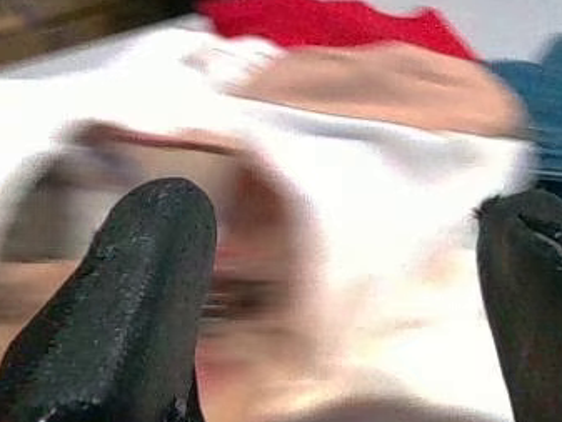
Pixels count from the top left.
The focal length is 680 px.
### Out of the spot at (374,276) and the spot at (509,349), which one is the farther away?
The spot at (374,276)

### Out of the spot at (531,160) and the spot at (85,351), which one is the farther away?
The spot at (531,160)

### Out of the spot at (446,39) and the spot at (77,216), which one is the farther away?
The spot at (446,39)

### Where along the depth axis is the spot at (316,226), counting from the camera?
17.8 centimeters

### Determine the distance from the spot at (374,276) to the spot at (531,160).
8.2 centimeters

### The spot at (77,216) from the spot at (85,351), distance?
11.9 centimeters

